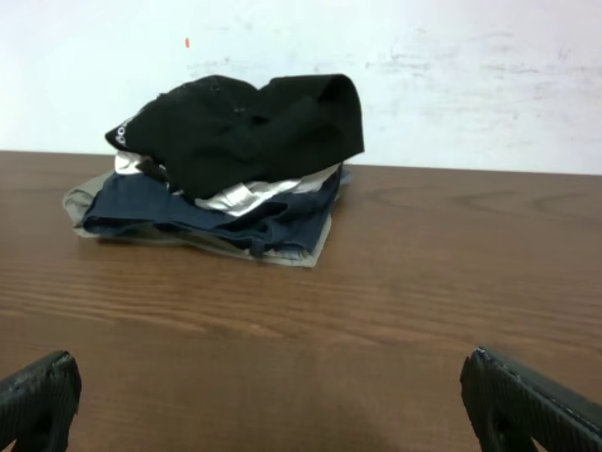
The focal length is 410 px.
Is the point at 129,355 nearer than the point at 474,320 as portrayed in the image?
Yes

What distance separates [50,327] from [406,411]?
285mm

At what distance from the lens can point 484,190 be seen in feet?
1.852

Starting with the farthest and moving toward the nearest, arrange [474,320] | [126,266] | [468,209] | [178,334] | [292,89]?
1. [468,209]
2. [292,89]
3. [126,266]
4. [474,320]
5. [178,334]

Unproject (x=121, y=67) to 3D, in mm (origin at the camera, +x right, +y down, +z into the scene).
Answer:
(-256, -226, 561)

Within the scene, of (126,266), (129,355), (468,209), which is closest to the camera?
(129,355)

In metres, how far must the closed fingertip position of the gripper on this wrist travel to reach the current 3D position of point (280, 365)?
0.219

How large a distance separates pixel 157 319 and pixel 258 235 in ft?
0.368

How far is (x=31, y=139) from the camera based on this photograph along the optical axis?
0.628 metres

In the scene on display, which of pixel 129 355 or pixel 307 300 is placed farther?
pixel 307 300

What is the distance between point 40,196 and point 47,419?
52.5 centimetres

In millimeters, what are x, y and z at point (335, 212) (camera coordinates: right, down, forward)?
(41, -16, 498)

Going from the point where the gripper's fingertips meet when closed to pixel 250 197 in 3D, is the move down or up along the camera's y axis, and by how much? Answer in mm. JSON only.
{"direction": "up", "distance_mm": 60}

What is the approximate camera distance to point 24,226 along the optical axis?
1.468 feet

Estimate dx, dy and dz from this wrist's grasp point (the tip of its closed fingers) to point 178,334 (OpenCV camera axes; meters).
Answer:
(-0.091, 0.054, 0.228)

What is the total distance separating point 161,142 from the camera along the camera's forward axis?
0.372 meters

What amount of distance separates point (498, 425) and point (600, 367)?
299mm

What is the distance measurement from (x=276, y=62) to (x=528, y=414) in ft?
1.782

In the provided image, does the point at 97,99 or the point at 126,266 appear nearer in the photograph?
the point at 126,266

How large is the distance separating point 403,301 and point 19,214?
453mm

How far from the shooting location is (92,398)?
26.9cm

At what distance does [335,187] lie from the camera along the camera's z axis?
47.4cm

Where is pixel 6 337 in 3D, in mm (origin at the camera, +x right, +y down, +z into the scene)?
(-238, 90, 311)

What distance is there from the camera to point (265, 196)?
1.241 feet

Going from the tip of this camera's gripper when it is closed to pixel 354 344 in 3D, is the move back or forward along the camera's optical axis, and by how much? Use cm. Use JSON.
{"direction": "forward", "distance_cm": 22.8}

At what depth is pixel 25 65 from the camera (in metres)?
0.565

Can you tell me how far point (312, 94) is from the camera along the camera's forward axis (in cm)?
43.1
